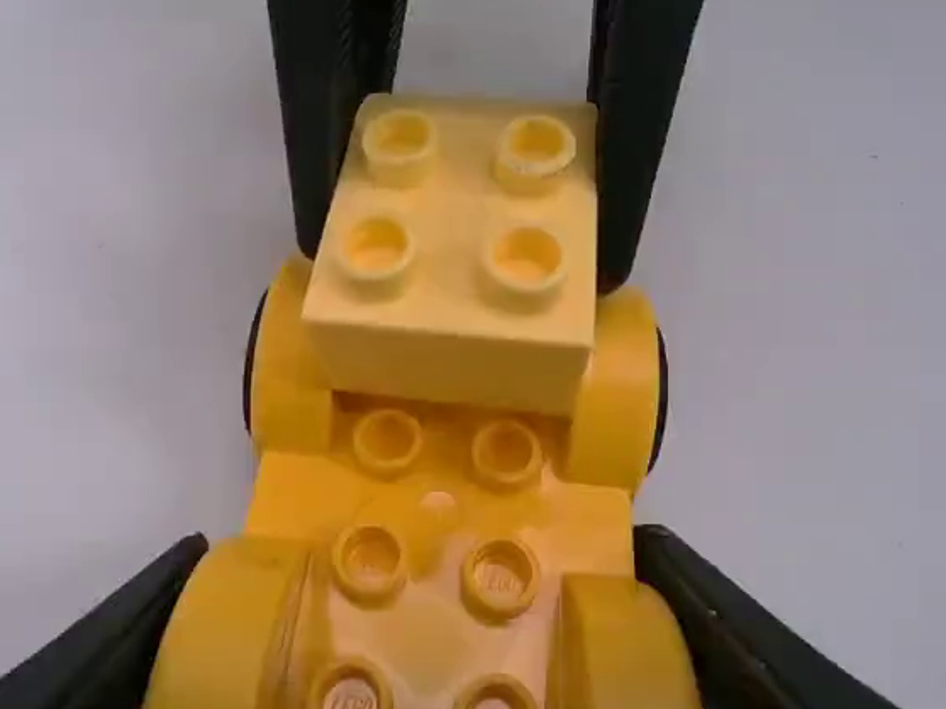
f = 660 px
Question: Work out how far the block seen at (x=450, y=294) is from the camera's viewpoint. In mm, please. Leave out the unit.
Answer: 74

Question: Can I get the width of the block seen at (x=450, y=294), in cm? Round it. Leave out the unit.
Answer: 3

